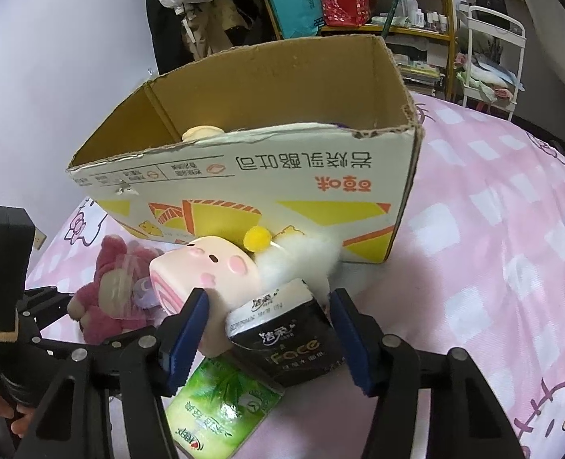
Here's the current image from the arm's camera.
If I'm looking through this camera, how far away is the black tissue pack at (291, 336)? Answer in centimetres.
Answer:
11.0
Estimate the distance that separates the spot at (111, 318) and the cardboard box at (270, 187). Answer in centimetres.
Answer:
16.5
depth from camera for the cardboard box at (270, 187)
Answer in centimetres.
Answer:
11.4
